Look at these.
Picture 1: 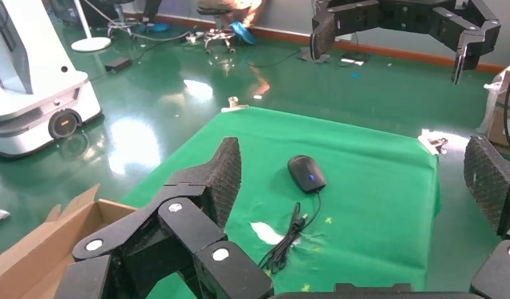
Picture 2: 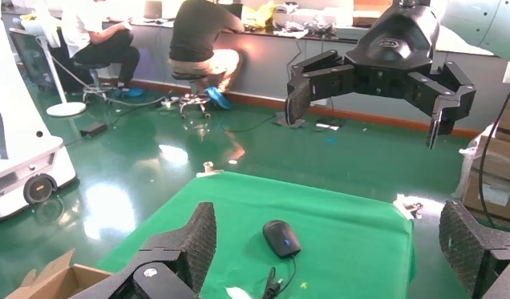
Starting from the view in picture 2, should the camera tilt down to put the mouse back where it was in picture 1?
yes
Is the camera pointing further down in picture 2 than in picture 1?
no
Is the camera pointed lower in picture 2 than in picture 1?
no
